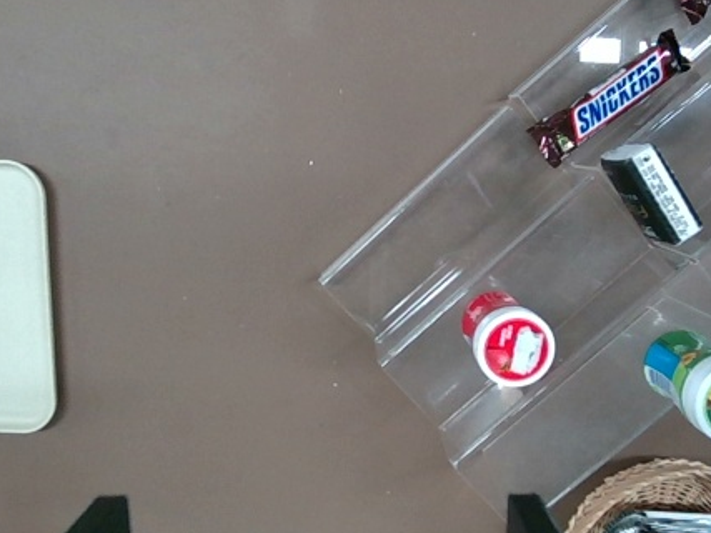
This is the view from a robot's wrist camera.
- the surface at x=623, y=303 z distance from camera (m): 0.598
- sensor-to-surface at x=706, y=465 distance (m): 0.605
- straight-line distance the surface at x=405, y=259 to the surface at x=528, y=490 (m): 0.223
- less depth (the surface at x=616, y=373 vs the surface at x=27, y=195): surface at x=616, y=373
